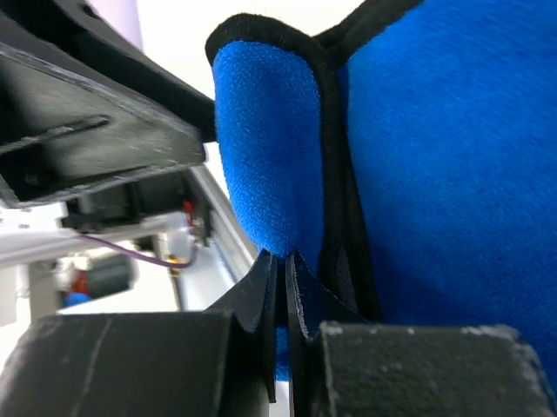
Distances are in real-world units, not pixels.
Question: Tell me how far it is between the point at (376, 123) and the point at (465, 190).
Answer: Roughly 0.041 meters

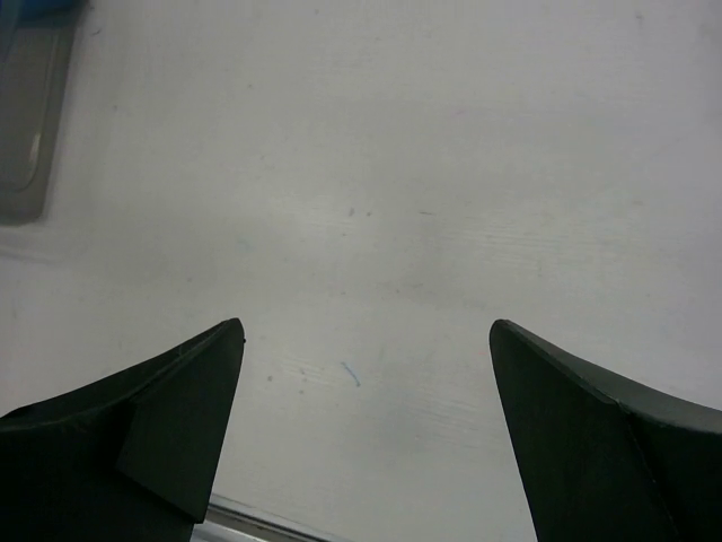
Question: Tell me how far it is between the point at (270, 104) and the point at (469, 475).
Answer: Roughly 0.358 meters

